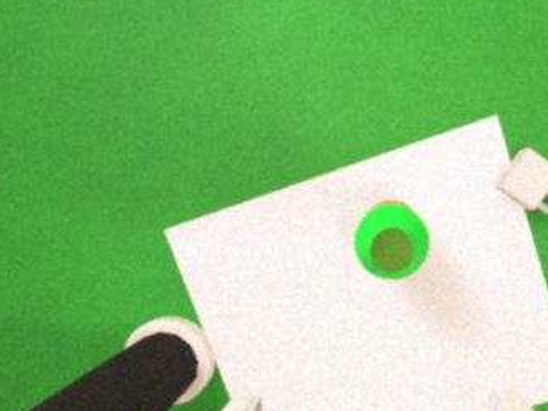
- Does the spot at [311, 10] or the bottle at [391, 241] sit farther from the camera?
- It would be the spot at [311, 10].
- Does the charger at [530, 181] or the spot at [218, 169] sit farther from the camera?
- It would be the spot at [218, 169].
- Does the spot at [306, 142] or the spot at [513, 393] sit farther from the camera?
- It would be the spot at [306, 142].
- Does the spot at [81, 19] or the spot at [458, 146] sit farther from the camera?
- It would be the spot at [81, 19].
- the camera and the spot at [281, 74] less than 900 mm apart? Yes or no?
- Yes
- distance the bottle at [391, 241] and the charger at [530, 181]
- Roughly 188 mm.
- Length of the straight line joining the spot at [458, 146] and the spot at [218, 169]?
- I'd say 237 mm.
